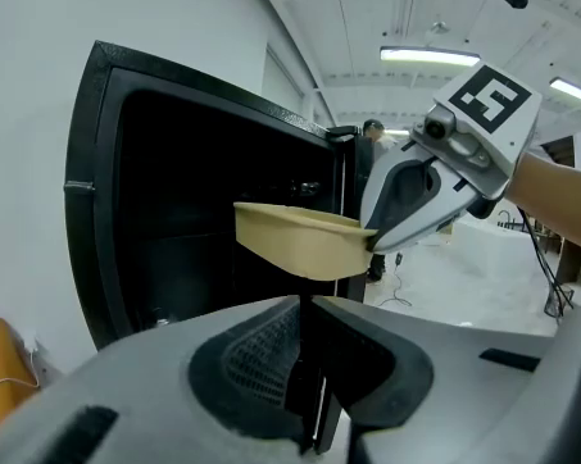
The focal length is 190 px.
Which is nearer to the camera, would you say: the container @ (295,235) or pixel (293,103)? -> The container @ (295,235).
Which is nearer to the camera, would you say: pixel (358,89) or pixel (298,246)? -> Pixel (298,246).
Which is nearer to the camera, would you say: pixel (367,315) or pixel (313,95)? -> Pixel (367,315).
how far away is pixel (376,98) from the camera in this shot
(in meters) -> Around 3.03 m.
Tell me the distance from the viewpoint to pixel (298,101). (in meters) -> Around 2.84 m.
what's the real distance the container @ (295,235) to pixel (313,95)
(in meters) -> Around 3.76 m.
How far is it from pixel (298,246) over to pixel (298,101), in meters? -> Around 3.50 m.
